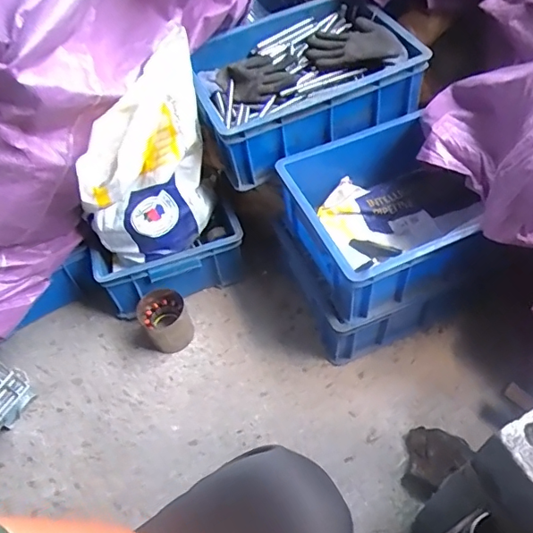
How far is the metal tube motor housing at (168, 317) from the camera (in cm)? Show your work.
Edges: (151, 291), (181, 350)
True size ≈ 13.1 cm
Apparent size = sqrt((181 - 151)^2 + (350 - 291)^2) = 66 px
Focal length ≈ 500 px
Distance = focal length * true size / apparent size = 500 * 13.1 / 66 = 99.2 cm
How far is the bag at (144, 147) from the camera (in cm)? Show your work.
Edges: (158, 43), (191, 246)
True size ≈ 36.1 cm
Apparent size = sqrt((191 - 158)^2 + (246 - 43)^2) = 206 px
Distance = focal length * true size / apparent size = 500 * 36.1 / 206 = 87.6 cm
